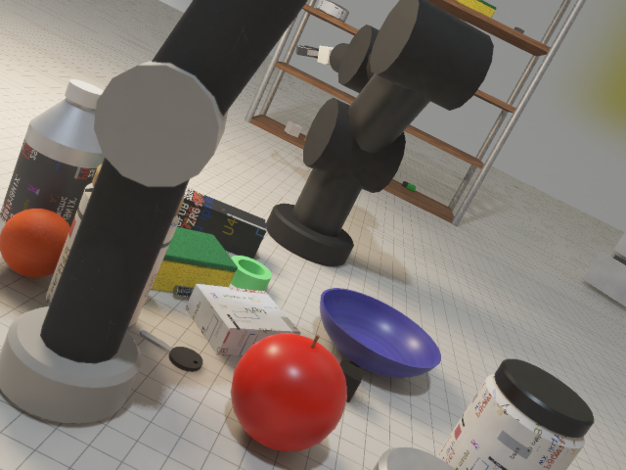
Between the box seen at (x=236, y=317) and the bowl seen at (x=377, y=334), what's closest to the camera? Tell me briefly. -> The box.
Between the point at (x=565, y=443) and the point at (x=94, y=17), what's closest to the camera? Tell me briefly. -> The point at (x=565, y=443).
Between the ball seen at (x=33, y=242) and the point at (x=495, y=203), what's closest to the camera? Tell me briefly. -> The ball seen at (x=33, y=242).
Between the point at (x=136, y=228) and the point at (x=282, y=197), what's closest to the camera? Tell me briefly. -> The point at (x=136, y=228).
